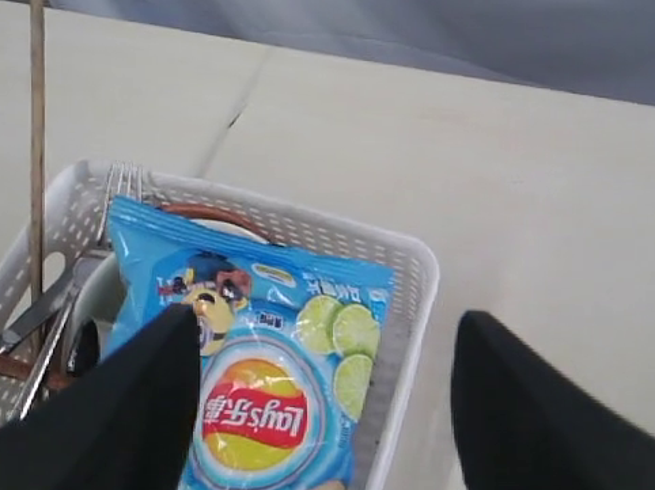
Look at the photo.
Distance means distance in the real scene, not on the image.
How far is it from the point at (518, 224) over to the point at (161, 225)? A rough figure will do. 24 cm
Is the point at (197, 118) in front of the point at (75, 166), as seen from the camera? No
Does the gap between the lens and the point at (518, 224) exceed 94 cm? No
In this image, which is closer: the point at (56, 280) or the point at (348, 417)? The point at (348, 417)
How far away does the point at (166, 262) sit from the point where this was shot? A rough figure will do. 24 cm
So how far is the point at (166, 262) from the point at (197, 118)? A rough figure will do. 27 cm
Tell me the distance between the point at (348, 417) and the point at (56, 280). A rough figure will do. 18 cm
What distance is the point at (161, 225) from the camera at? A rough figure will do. 24 cm
